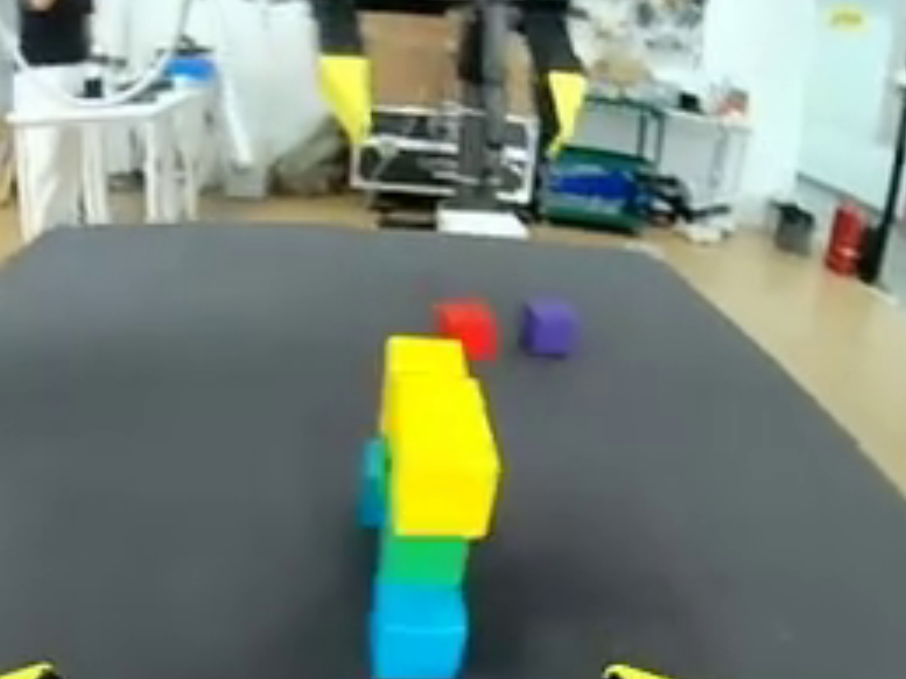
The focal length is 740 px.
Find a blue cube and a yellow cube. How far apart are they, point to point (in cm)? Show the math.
Blue cube: at (418, 628), depth ≈ 24.5 cm
Yellow cube: at (442, 428), depth ≈ 24.3 cm
Offset in the image plane ≈ 6.8 cm
Depth offset = 24.5 - 24.3 = 0.2 cm
Distance = sqrt(offset in the image plane^2 + depth offset^2) = sqrt(6.8^2 + 0.2^2) = 6.8 cm
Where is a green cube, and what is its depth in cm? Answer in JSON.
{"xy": [411, 558], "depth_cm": 25.4}
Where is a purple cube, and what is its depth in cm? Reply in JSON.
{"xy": [550, 323], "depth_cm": 50.7}
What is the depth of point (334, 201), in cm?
400.1
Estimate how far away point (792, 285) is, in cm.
342.7
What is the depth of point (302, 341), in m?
0.515
